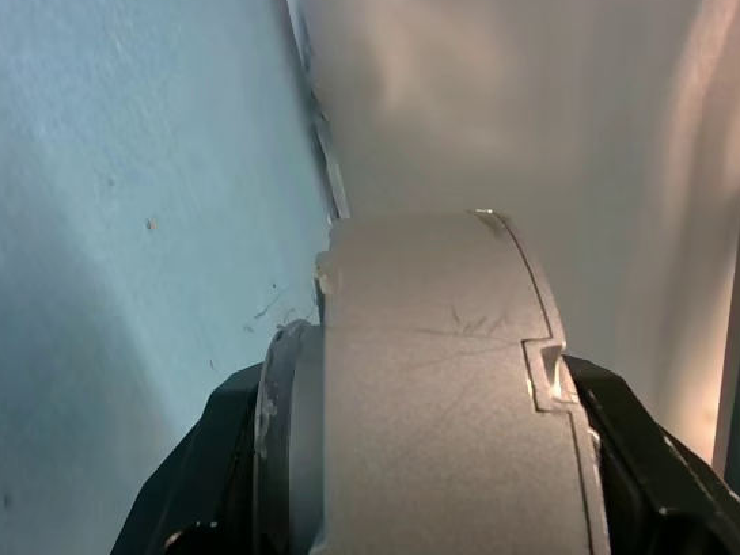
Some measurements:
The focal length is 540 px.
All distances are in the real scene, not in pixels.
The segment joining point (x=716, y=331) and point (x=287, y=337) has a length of 58.9 cm.
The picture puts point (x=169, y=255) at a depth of 24.7 cm.
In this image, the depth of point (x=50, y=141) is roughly 18.2 cm.
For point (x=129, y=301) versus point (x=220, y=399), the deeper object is point (x=129, y=301).
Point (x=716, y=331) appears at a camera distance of 54.4 cm.
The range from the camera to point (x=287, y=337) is 8.5 cm.
